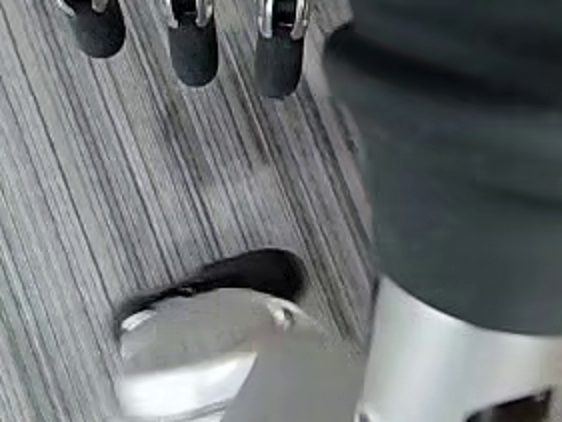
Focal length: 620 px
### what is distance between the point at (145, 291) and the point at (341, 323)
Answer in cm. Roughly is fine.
Approximately 19 centimeters

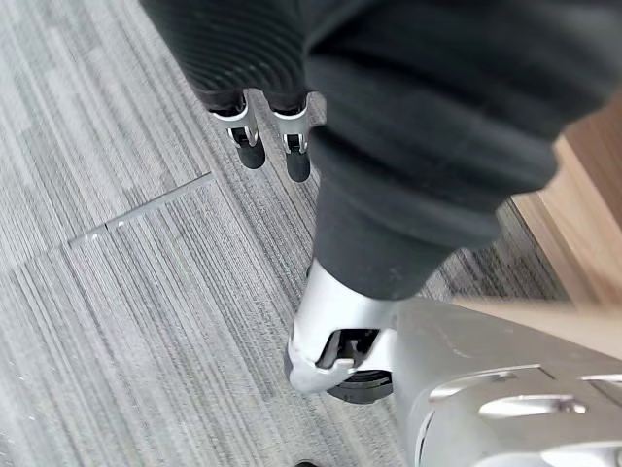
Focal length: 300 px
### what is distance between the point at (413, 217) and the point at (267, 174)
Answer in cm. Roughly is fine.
Approximately 59 centimeters

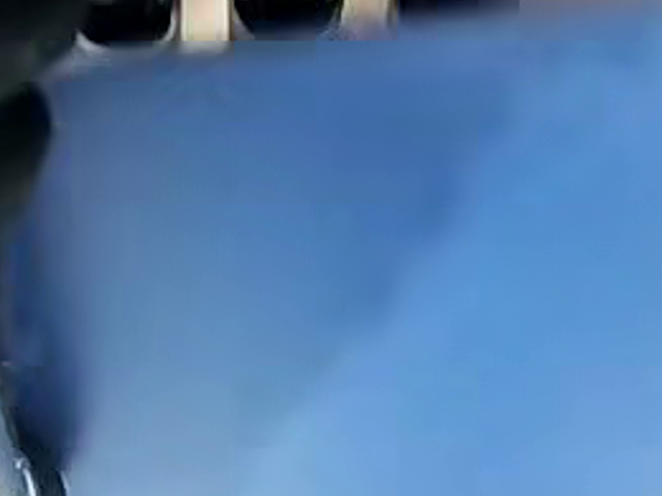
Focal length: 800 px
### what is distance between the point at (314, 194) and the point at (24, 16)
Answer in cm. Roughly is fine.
Approximately 4 centimeters

